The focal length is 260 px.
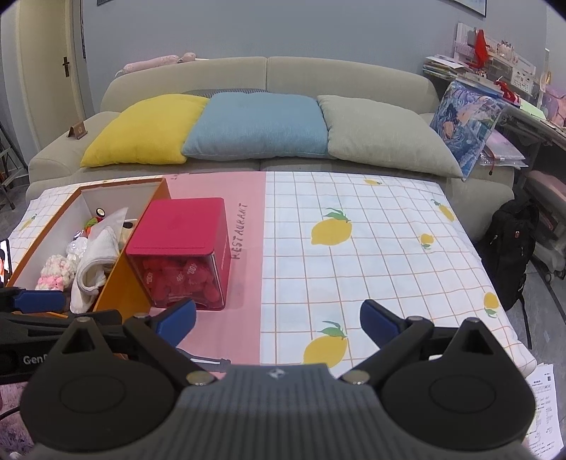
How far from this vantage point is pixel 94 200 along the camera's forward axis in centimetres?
44.9

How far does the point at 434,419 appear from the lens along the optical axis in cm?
3.8

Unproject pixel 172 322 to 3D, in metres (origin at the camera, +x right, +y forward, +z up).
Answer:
(-0.048, 0.107, -0.037)

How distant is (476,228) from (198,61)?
5.056 ft

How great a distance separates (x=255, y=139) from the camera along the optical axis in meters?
0.686

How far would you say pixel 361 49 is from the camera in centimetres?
117.3

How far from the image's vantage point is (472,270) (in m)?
0.425

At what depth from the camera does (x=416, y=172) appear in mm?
712

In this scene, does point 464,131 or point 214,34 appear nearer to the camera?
point 464,131

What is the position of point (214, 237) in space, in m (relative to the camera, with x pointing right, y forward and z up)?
(-0.079, 0.314, 0.001)

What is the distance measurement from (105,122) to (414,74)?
168.0cm

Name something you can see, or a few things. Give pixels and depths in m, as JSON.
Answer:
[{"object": "worktop", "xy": [371, 255], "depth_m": 0.461}]

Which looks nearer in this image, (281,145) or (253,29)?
(281,145)

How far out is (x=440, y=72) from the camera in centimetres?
105.7

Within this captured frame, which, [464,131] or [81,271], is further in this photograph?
[464,131]

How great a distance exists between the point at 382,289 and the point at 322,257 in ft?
0.387

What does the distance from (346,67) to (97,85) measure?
5.178ft

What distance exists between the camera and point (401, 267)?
43.9 cm
